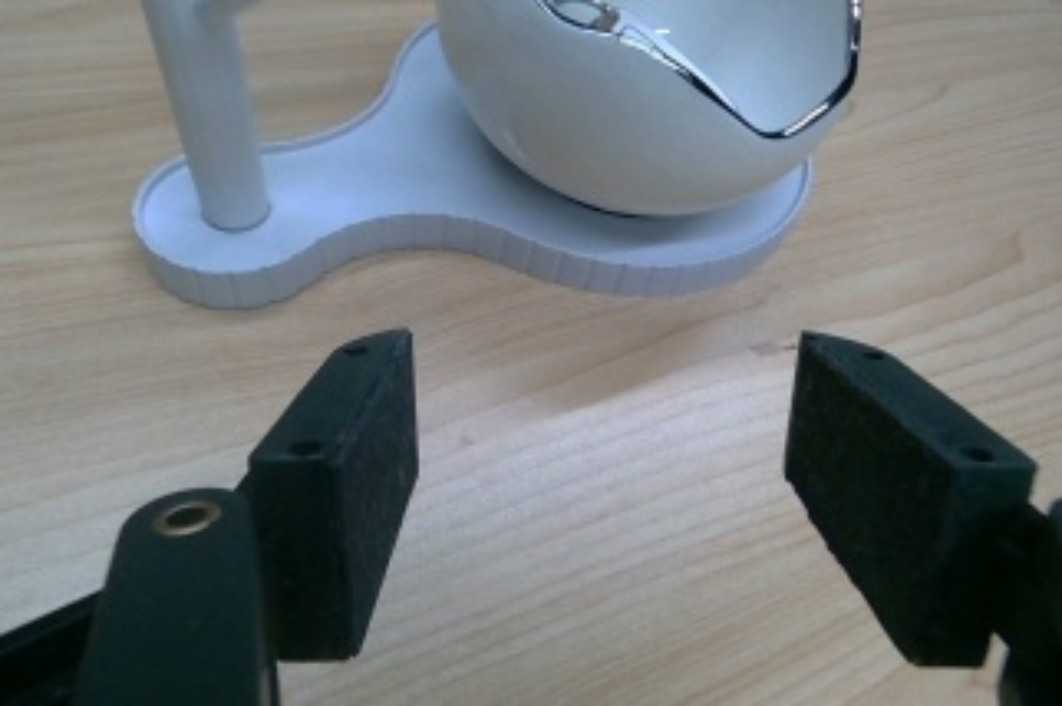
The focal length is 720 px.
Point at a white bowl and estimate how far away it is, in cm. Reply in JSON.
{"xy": [654, 61], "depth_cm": 17.1}
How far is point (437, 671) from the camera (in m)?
0.168
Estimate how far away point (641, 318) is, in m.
0.241
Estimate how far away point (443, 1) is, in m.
0.206
